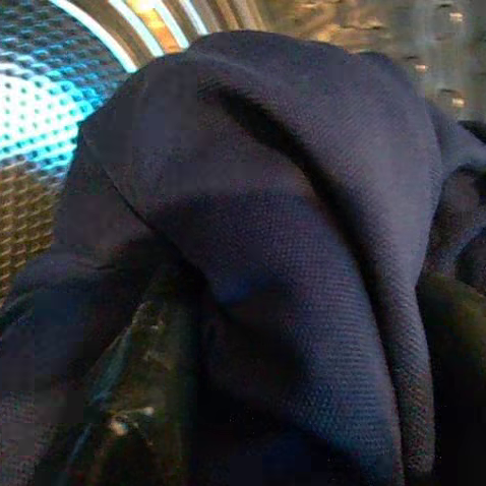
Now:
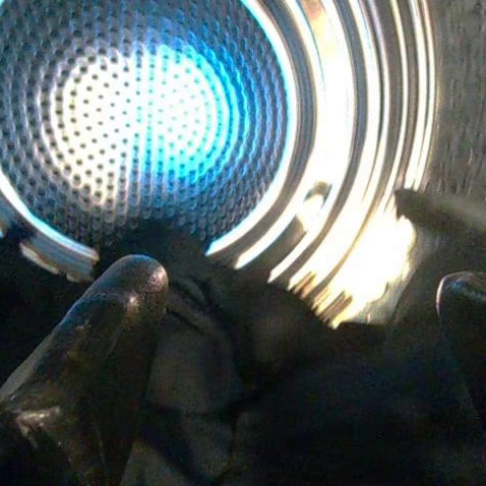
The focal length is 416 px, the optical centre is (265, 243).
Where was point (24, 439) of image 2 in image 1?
on the gripper
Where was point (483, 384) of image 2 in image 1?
on the gripper
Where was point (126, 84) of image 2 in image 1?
out of view
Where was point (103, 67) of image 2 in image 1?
out of view
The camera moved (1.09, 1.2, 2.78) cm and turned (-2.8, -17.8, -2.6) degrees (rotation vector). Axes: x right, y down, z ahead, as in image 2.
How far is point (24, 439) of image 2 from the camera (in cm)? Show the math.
Same point in image 1: it moves with the camera, so can't triangulate
Depth ≈ 5.3 cm
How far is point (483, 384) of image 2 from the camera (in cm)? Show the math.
Same point in image 1: it moves with the camera, so can't triangulate
Depth ≈ 8.5 cm
